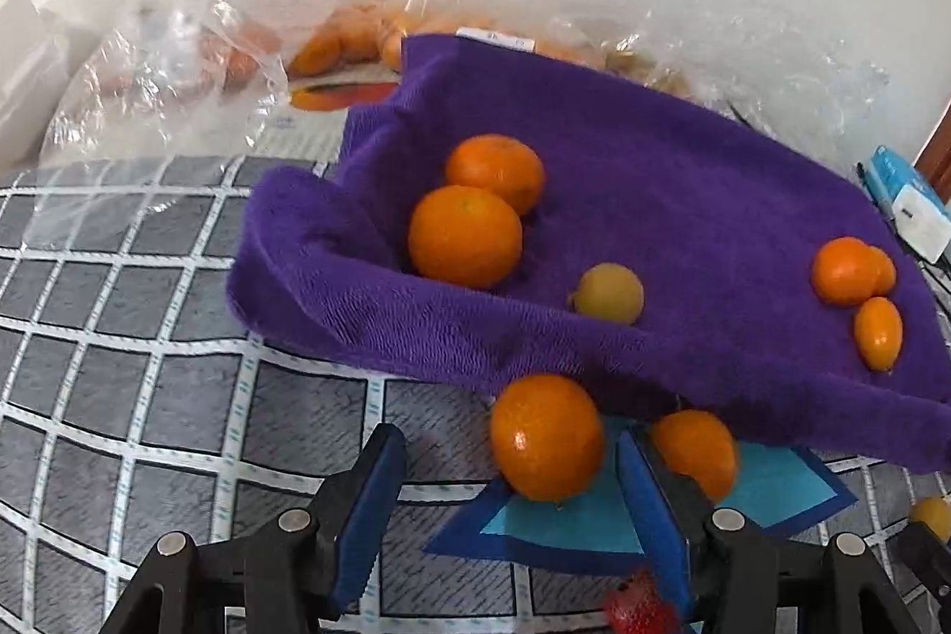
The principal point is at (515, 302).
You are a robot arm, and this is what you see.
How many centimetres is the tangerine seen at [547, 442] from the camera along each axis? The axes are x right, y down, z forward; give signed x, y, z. (0.9, 3.2, 11.1)
